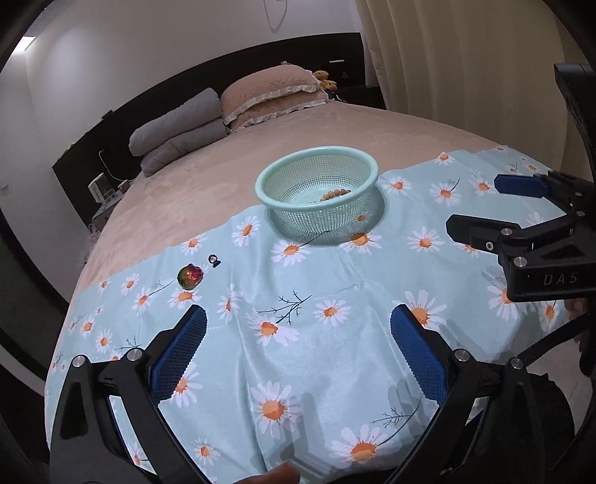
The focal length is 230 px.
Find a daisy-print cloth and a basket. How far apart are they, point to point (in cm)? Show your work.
Daisy-print cloth: at (298, 372), depth ≈ 20.8 cm
Basket: at (292, 185), depth ≈ 46.4 cm
Difference in the image plane ≈ 25.0 cm
Depth difference = 46.4 − 20.8 = 25.6 cm
Straight-line distance = √(difference in the image plane² + depth difference²) = √(25.0² + 25.6²) = 35.8 cm
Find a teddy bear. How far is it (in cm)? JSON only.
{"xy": [321, 74], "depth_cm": 147.8}
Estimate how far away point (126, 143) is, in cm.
132.5
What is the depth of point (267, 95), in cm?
120.9
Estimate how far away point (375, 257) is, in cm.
30.3
